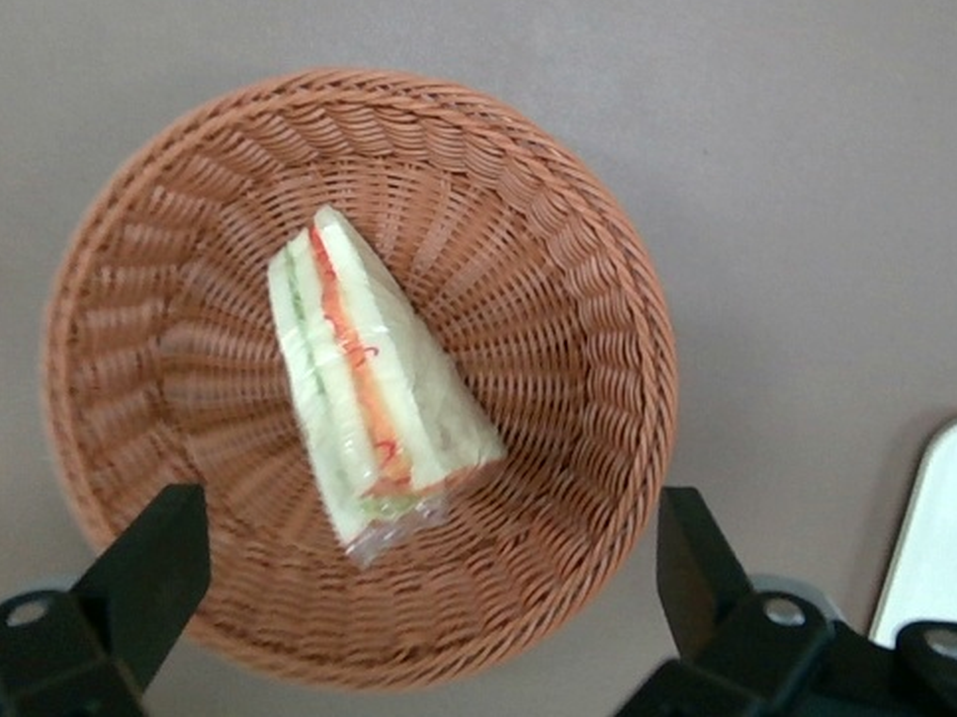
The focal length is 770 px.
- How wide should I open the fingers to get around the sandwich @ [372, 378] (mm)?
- about 63 millimetres
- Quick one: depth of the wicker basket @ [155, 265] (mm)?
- about 375 millimetres
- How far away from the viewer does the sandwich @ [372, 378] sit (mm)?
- about 302 millimetres
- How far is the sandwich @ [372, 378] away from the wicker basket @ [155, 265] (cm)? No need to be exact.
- about 15 centimetres
